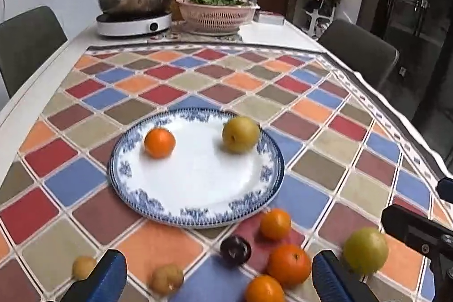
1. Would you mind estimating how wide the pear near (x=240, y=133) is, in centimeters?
4.7 cm wide.
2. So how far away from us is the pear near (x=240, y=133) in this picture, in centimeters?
It's about 34.1 cm away.
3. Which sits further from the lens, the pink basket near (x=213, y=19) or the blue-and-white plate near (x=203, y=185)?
The pink basket is deeper.
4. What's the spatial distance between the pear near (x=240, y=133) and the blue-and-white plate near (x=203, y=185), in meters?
About 0.081 m apart.
